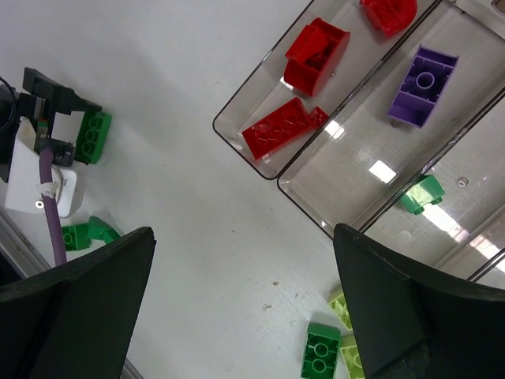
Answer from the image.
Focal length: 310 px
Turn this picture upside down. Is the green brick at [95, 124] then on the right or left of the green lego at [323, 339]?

Right

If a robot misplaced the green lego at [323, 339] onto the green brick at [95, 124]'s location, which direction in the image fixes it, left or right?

Right

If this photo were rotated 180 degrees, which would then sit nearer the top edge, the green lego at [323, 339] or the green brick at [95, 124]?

The green lego

